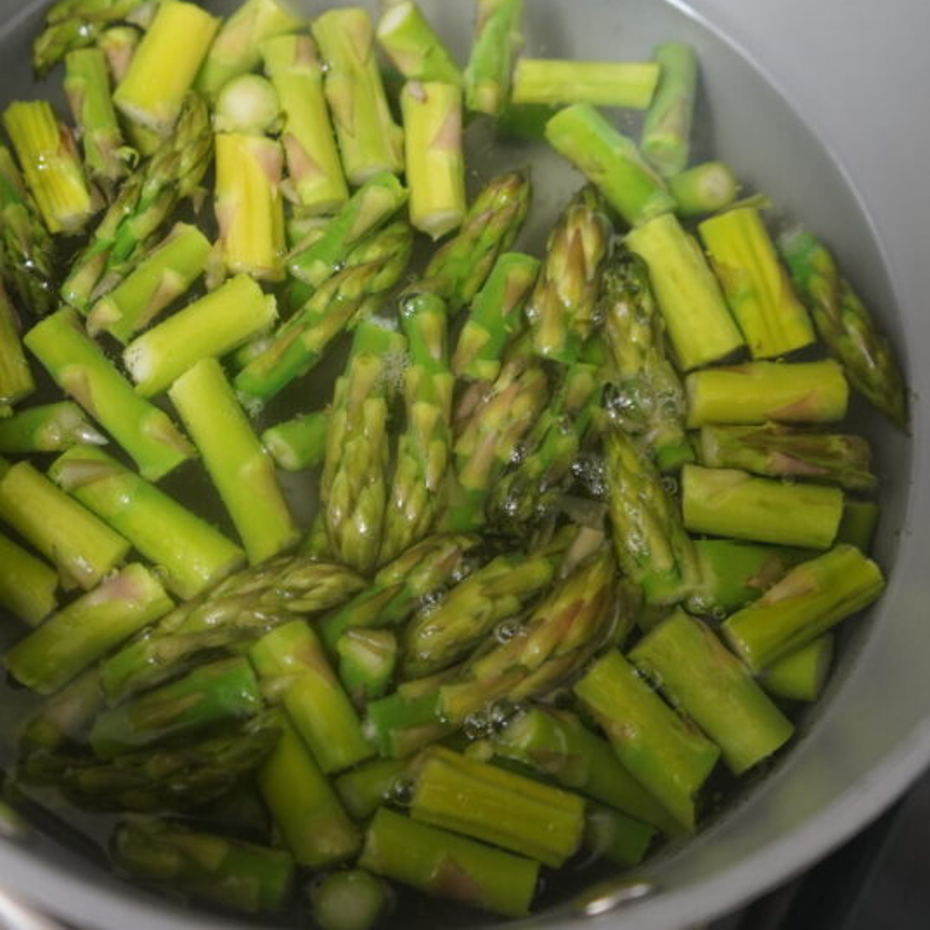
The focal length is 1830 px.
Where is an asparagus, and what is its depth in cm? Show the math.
Location: (421, 425)
Edge pixels: (407, 546), (433, 295)
Size in pixels = sqrt((433 - 407)^2 + (546 - 295)^2) = 252 px
Actual size: about 4.0 cm
Distance = focal length * actual size / size in pixels = 1830 * 4.0 / 252 = 29.0 cm
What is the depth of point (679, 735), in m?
0.27
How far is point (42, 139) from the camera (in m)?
0.31
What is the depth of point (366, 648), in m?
0.27
